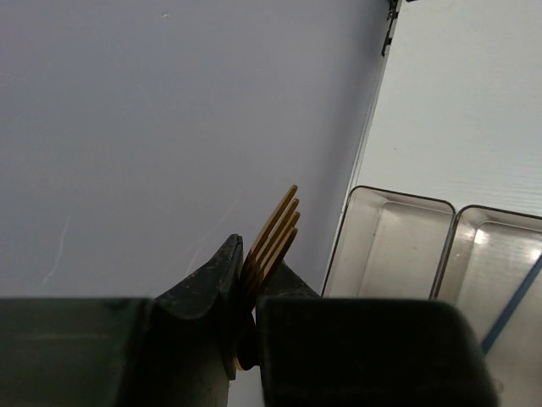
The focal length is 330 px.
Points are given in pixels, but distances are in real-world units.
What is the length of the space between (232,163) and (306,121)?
3.75 inches

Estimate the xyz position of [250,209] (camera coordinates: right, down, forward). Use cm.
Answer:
(-1.2, 0.2, 28.4)

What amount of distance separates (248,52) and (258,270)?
0.664 feet

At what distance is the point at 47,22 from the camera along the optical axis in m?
0.16

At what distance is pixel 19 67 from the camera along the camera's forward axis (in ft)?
0.52

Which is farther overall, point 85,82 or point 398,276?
point 398,276

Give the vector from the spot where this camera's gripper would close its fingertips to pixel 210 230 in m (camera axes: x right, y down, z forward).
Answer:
(-0.037, 0.001, 0.108)

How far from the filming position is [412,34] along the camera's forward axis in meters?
0.32

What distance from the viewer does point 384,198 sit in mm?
302

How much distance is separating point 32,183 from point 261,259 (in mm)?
136

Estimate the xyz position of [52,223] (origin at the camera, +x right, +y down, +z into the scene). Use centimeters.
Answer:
(-11.6, 0.9, 18.0)

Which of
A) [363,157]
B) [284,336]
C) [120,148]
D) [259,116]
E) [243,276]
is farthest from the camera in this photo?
[363,157]

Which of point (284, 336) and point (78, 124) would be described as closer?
point (284, 336)

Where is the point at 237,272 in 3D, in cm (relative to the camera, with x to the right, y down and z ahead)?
(-0.9, 2.1, 10.5)

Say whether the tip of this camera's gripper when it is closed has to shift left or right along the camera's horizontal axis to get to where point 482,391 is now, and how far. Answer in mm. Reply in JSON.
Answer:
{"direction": "right", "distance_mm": 24}

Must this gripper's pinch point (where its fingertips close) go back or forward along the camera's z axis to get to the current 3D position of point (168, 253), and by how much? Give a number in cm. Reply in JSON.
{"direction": "forward", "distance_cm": 8.6}

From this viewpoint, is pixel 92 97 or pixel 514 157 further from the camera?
pixel 514 157

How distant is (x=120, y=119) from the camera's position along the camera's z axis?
195mm

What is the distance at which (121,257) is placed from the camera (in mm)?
212

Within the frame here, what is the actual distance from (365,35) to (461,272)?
259mm

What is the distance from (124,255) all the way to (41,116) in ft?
0.30

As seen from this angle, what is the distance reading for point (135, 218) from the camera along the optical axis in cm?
21.4

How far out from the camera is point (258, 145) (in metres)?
0.28

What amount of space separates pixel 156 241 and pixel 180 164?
5.5cm

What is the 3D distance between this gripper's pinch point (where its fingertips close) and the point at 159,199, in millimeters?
100

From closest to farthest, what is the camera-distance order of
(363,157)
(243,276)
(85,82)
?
(243,276) < (85,82) < (363,157)

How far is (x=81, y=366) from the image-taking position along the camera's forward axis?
3.0 centimetres
